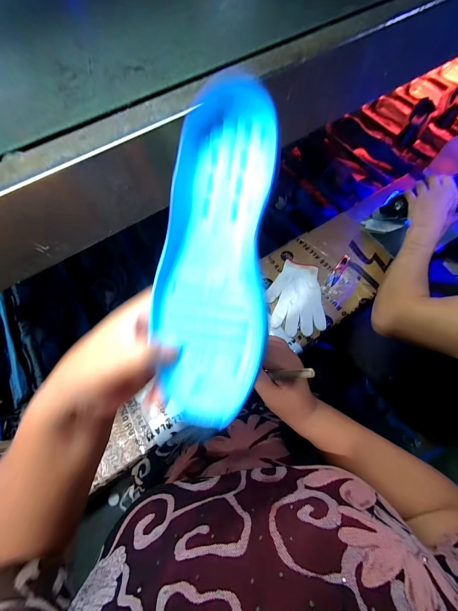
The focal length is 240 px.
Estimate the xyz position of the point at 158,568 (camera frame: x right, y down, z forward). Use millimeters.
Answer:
(-53, 199, 185)

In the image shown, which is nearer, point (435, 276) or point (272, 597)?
point (272, 597)

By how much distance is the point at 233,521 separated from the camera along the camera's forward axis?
0.211 m

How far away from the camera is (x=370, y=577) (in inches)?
6.93

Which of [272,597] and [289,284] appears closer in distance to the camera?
[272,597]

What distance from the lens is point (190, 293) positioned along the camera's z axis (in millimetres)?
193

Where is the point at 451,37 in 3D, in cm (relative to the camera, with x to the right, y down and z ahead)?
(34.7, -41.8, 38.2)

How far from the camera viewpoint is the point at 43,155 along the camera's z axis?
0.747 ft

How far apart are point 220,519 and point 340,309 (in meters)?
0.508

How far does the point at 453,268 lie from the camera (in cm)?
109.2

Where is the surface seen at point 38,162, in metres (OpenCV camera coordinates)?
(-0.173, -0.130, 0.223)

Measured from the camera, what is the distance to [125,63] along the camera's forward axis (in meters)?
0.294

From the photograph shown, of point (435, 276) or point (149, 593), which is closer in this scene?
point (149, 593)

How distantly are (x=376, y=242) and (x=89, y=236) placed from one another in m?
0.702

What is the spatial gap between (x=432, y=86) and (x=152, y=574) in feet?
5.359

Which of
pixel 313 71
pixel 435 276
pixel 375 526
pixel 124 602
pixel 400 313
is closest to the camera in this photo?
pixel 124 602

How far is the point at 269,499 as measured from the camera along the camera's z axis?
0.748 ft

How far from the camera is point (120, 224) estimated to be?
11.81 inches

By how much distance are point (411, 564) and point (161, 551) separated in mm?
186

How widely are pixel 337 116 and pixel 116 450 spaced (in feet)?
2.337

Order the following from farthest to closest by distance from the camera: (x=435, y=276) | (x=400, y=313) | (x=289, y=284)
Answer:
(x=435, y=276)
(x=289, y=284)
(x=400, y=313)

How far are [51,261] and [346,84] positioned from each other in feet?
1.452

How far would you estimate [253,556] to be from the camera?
0.192 meters
